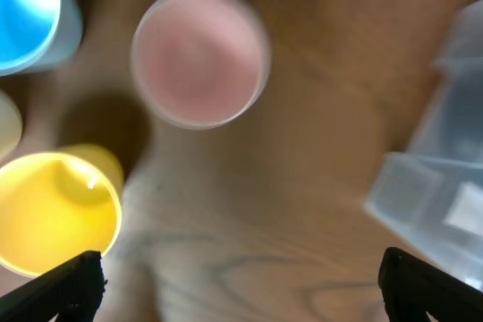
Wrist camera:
Which one is less far from the gripper tips: the yellow cup at <49, 214> or the container at <12, 36>?
(A) the yellow cup
(B) the container
Answer: A
Fingertips to the pink cup at <200, 59>, what's the distance?
(A) 49.4 inches
(B) 7.8 inches
(C) 14.5 inches
(D) 26.7 inches
Answer: B
